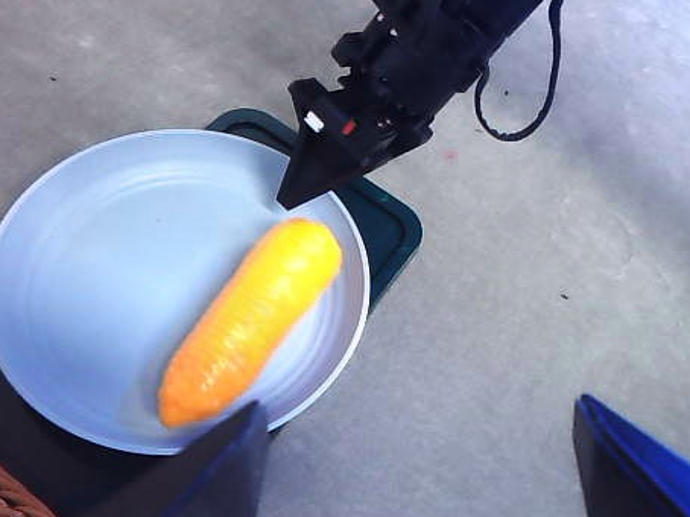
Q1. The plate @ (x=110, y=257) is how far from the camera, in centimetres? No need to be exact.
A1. 41 centimetres.

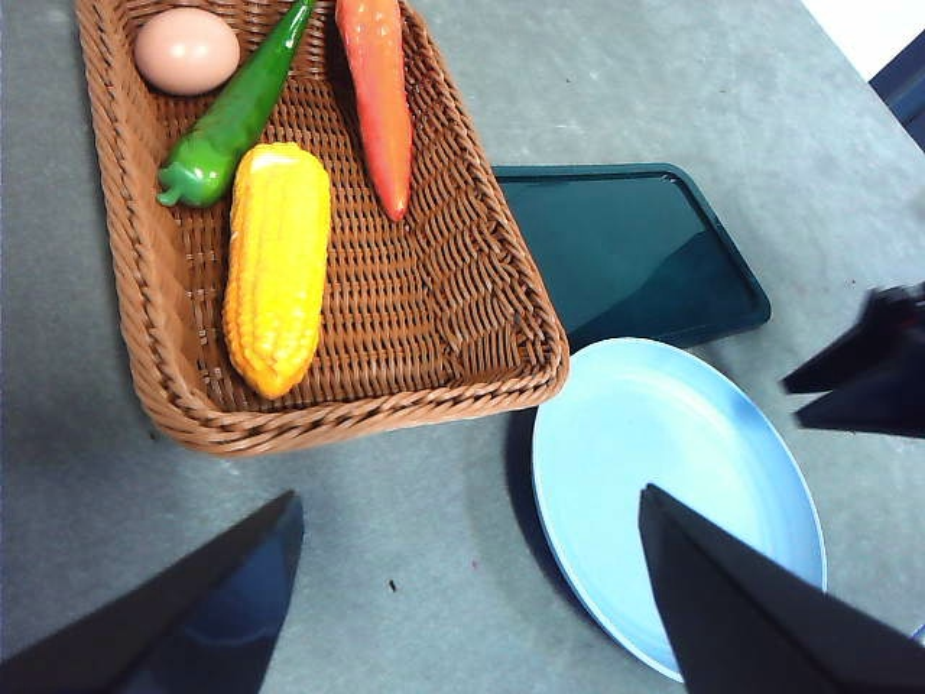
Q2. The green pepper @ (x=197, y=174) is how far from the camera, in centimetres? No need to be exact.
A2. 32 centimetres.

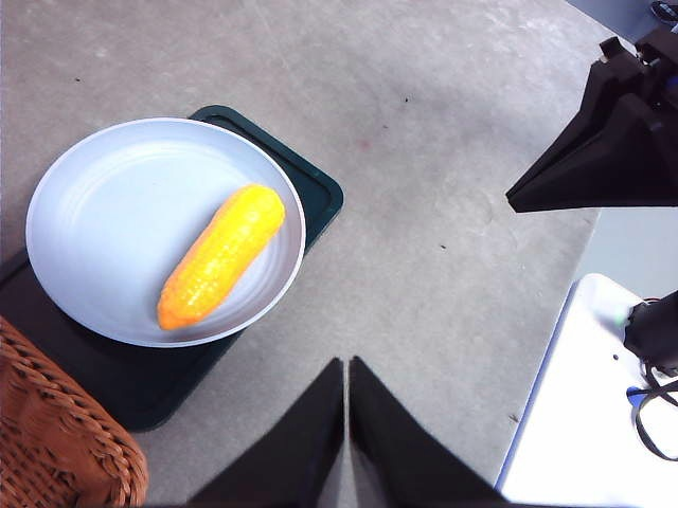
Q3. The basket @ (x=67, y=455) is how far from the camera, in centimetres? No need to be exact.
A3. 29 centimetres.

